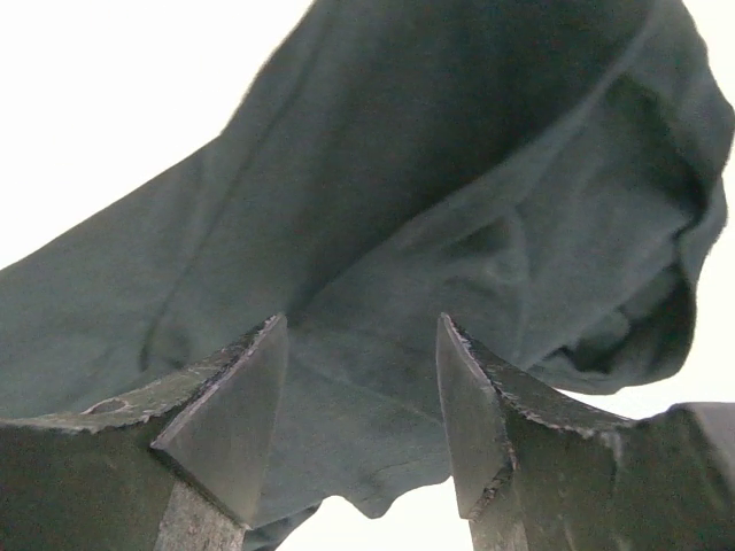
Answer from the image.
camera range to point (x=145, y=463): 62 millimetres
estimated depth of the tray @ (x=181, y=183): not in view
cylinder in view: false
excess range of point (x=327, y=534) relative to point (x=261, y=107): 122 millimetres
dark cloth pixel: (x=459, y=172)
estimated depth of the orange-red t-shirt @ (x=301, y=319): not in frame
